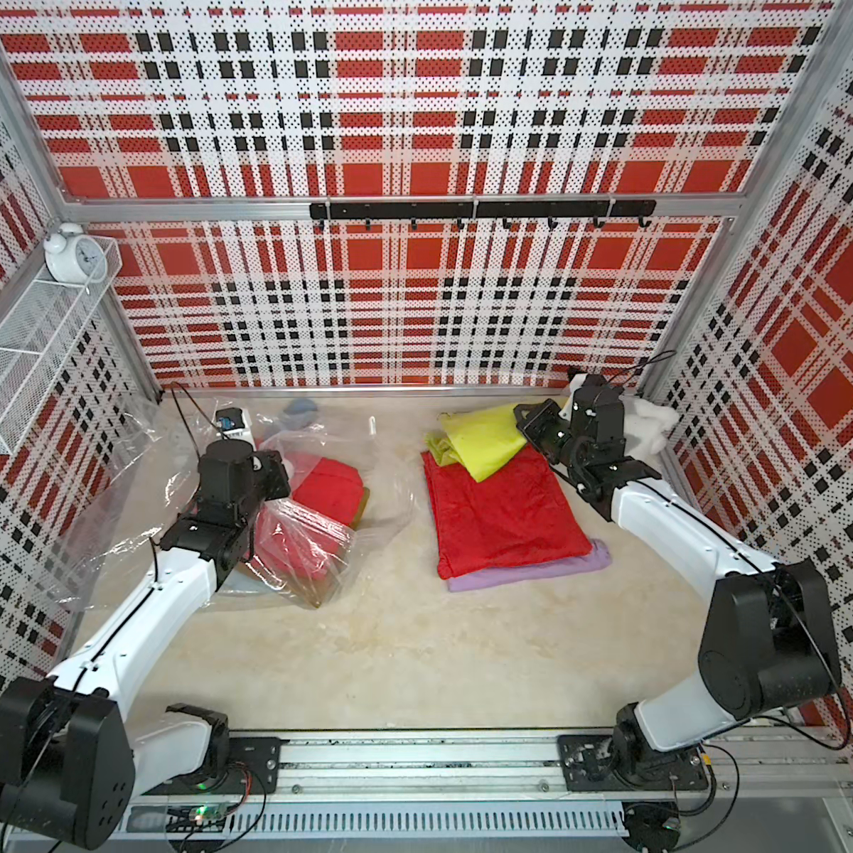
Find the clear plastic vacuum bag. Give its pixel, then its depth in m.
(351, 502), 0.972 m
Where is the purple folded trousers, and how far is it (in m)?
(477, 581), 0.909 m
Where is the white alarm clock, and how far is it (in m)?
(77, 257), 0.817 m
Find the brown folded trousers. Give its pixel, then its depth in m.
(316, 594), 0.831 m
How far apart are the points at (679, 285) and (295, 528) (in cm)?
91.0
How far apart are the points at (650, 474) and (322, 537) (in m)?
0.47
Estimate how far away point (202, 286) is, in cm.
106.2
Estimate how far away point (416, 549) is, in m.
0.97
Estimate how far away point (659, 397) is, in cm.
124.0
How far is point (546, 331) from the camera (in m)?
1.18
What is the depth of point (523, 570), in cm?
92.5
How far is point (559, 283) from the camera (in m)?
1.08
